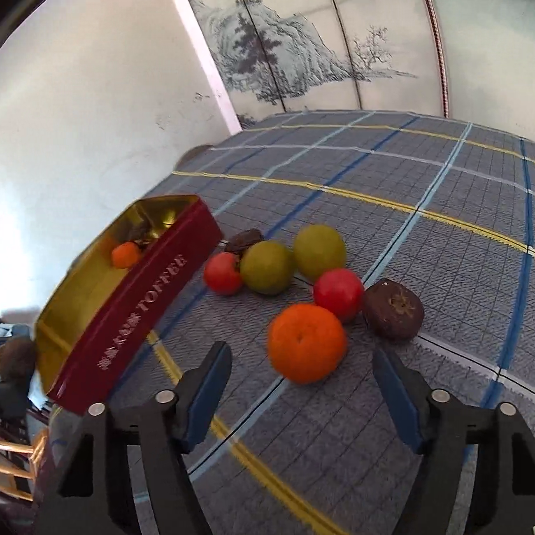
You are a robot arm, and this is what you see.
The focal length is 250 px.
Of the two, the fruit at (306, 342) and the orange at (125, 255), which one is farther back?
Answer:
the orange
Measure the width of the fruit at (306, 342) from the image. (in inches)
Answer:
1.5 in
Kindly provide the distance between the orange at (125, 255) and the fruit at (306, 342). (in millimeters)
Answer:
254 mm
